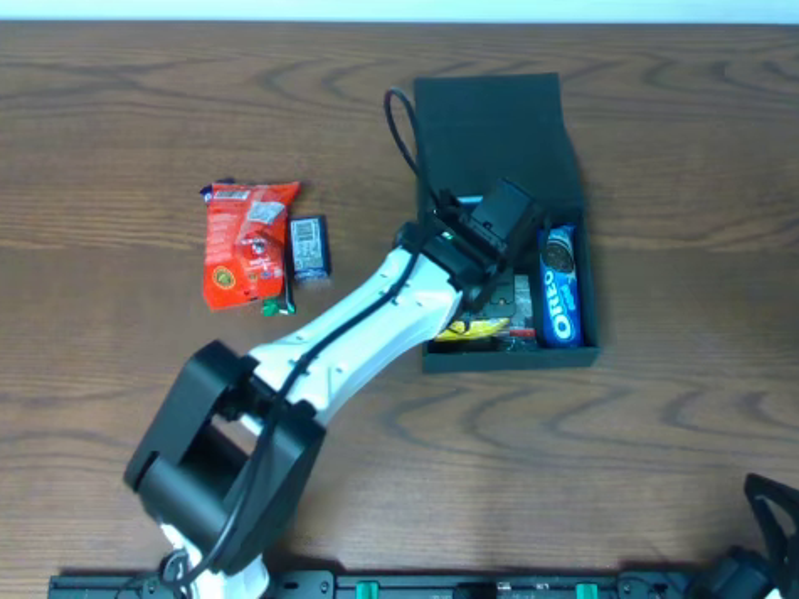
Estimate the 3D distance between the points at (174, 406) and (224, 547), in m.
0.09
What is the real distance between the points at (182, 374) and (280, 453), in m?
0.08
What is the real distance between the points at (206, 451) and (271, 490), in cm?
6.4
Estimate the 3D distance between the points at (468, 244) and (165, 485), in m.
0.29
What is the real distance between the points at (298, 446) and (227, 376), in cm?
6.0
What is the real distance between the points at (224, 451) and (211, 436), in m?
0.01
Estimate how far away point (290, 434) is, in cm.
43.5
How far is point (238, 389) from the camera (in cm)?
47.7
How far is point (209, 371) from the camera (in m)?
0.45
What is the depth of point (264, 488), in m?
0.44
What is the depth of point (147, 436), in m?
0.46
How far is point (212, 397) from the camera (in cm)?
44.6
